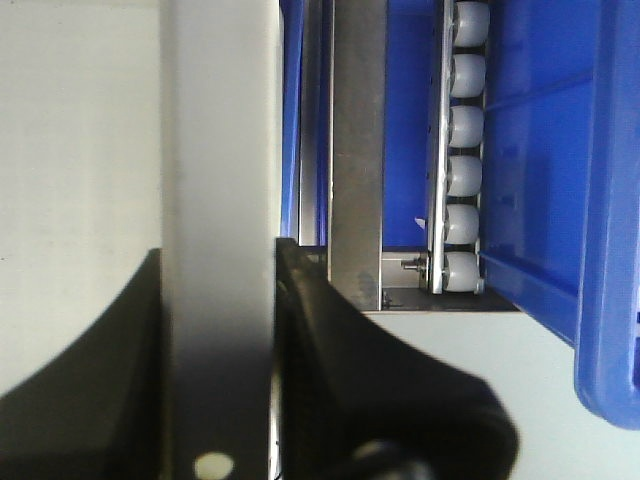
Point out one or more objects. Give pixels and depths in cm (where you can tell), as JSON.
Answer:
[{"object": "bin", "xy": [612, 250], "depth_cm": 17.8}, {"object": "blue container", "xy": [560, 200]}, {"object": "metal rail", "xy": [357, 150], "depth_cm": 30.3}]

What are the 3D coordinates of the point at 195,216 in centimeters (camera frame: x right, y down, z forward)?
(-2.1, -0.1, 8.5)

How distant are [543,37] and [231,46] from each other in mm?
252

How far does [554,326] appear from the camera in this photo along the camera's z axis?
0.767 ft

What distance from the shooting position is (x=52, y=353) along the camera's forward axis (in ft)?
0.973

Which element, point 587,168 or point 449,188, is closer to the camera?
point 587,168

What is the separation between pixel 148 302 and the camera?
0.089 meters

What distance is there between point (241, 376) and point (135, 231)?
9.08 inches

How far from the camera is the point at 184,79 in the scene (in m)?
0.083

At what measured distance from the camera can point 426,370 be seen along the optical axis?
66mm

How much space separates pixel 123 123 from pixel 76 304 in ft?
0.362

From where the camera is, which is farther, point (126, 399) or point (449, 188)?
point (449, 188)

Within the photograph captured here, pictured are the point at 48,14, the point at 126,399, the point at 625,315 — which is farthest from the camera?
the point at 48,14

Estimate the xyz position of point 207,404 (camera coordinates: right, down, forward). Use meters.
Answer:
(-0.019, 0.031, 0.084)

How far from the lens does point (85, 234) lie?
29.2 centimetres

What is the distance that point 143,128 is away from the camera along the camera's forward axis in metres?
0.294

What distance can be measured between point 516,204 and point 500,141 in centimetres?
4.4

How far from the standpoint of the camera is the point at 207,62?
83mm
